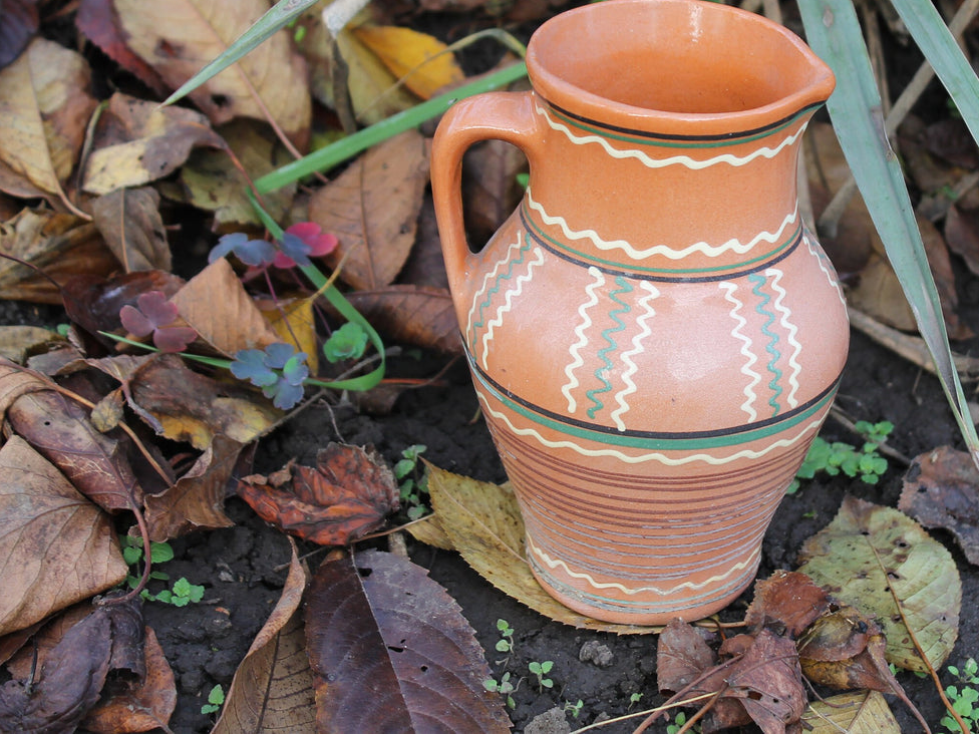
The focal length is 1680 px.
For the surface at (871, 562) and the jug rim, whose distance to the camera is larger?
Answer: The surface at (871, 562)
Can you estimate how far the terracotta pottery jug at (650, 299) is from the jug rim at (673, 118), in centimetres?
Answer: 5.0 centimetres
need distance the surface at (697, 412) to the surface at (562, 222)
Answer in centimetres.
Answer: 6.2 centimetres
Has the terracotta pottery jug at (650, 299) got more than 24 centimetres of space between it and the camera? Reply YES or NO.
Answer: YES
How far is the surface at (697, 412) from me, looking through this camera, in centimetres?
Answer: 43.6 centimetres
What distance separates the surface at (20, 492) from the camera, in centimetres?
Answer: 47.3 centimetres
